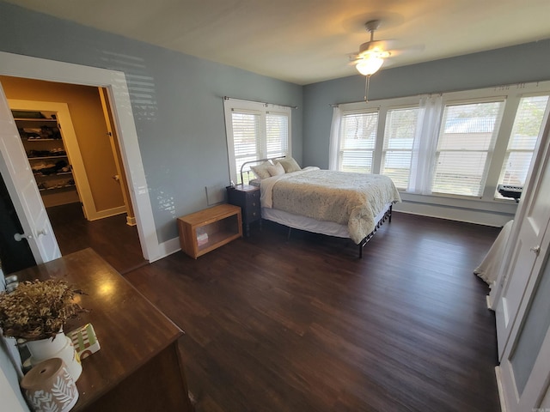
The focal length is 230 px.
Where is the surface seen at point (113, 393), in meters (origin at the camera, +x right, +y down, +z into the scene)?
(-0.60, 0.70, 0.86)

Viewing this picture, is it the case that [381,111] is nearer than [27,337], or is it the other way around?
[27,337]

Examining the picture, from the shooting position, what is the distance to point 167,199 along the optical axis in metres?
2.99

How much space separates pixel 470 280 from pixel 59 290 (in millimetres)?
3204

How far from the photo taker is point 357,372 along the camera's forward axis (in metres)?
1.50

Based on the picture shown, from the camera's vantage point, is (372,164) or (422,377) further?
(372,164)

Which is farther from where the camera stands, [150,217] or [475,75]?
[475,75]

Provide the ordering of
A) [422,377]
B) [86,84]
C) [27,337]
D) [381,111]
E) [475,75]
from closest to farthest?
[27,337], [422,377], [86,84], [475,75], [381,111]

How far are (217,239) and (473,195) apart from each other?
13.5ft

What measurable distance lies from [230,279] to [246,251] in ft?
2.14

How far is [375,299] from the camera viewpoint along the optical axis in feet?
7.04

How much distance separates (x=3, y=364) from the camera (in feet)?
2.05

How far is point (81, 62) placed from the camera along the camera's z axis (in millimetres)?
2133

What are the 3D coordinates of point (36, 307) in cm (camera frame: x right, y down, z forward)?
(-75, 32, 72)

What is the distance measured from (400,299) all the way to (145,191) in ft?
9.71

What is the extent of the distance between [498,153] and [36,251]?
5.45 meters

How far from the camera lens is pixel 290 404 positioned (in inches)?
52.4

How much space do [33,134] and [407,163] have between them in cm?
711

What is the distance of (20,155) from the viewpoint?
1753 millimetres

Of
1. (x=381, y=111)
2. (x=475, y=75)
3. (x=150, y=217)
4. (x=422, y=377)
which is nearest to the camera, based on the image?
(x=422, y=377)

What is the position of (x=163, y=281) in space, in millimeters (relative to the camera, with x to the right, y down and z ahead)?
(-1215, 831, 2512)

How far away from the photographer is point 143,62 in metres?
2.55

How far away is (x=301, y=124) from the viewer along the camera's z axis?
5281 millimetres
